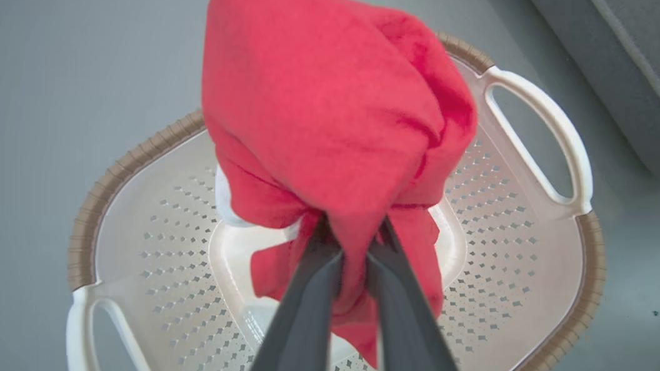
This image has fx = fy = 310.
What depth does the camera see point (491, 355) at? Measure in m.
0.208 m.
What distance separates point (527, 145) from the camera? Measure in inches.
14.2 in.
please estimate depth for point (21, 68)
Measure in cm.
35.9 cm.
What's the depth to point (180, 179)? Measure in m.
0.205 m.
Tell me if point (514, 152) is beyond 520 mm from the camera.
No.
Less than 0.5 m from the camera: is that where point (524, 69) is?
Yes.
